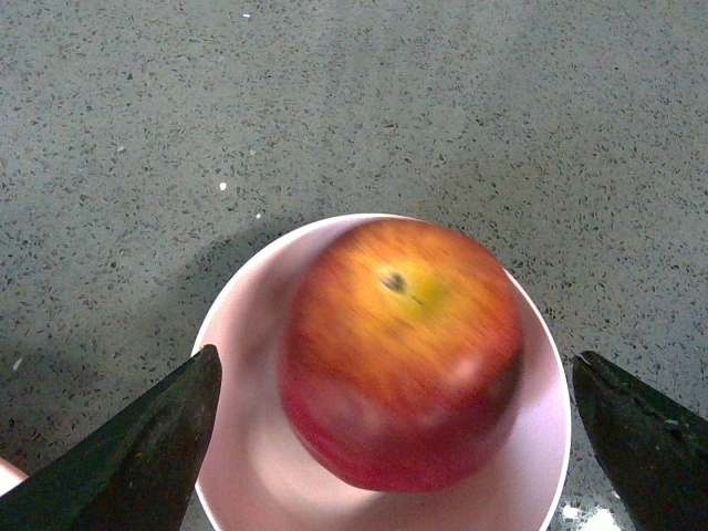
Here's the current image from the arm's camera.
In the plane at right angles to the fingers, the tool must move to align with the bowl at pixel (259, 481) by 0.04 m to the left and 0.06 m down.
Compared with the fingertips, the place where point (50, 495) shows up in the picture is lower.
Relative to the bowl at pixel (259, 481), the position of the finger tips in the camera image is higher.
